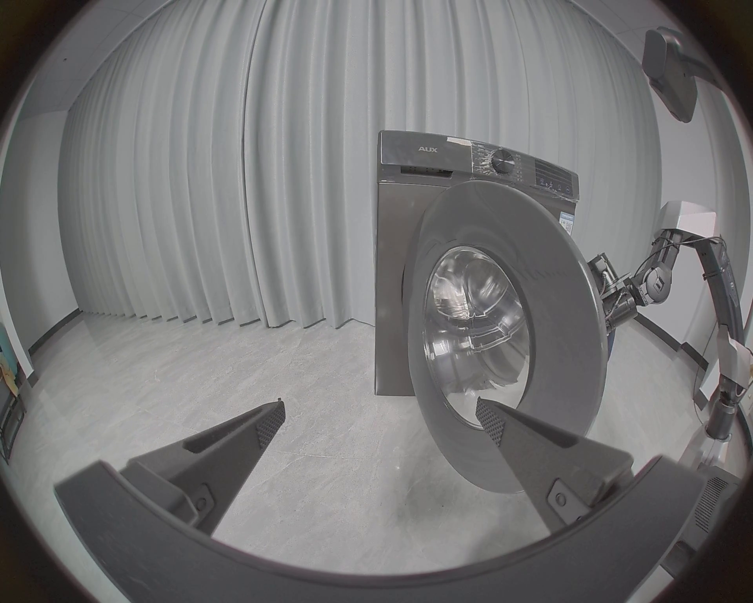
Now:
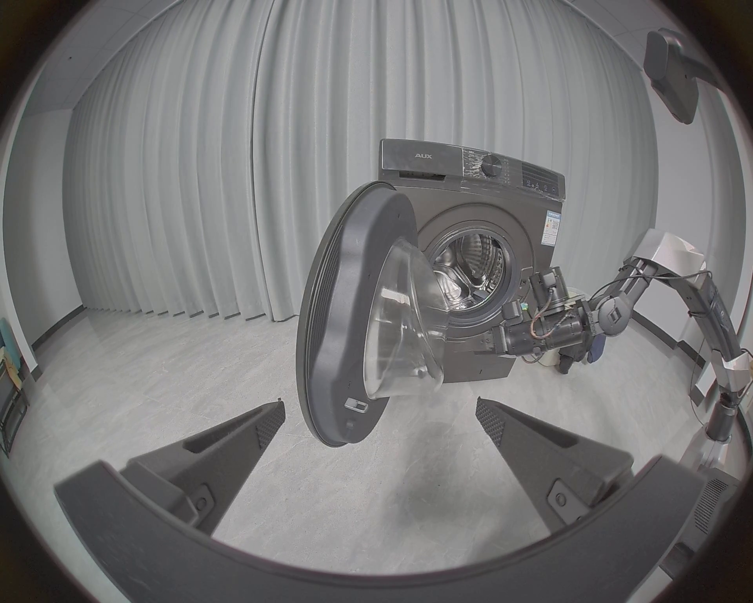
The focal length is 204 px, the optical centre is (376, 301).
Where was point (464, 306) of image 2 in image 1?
[470, 314]
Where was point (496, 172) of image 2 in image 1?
[508, 169]
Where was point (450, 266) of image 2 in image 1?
[453, 270]
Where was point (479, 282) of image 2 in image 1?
[485, 287]
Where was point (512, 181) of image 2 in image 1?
[524, 179]
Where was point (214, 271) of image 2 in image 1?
[207, 275]
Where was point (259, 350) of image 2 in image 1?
[253, 359]
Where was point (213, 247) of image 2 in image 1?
[205, 250]
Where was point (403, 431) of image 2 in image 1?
[404, 448]
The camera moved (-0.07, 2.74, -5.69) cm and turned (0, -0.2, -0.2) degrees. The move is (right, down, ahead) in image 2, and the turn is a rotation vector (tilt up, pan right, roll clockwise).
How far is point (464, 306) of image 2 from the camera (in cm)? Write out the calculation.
In image 1: (470, 314)
Lens distortion: small
With the camera's turn undone = (470, 314) rotated by (0, 0.2, 0.2) degrees = (471, 314)
Shift in y = 314 - 306 = 8 px, too small to triangulate
Depth ≈ 74.5 cm
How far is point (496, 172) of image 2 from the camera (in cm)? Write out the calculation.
In image 1: (508, 169)
Lens distortion: too large to triangulate
Depth ≈ 43.3 cm
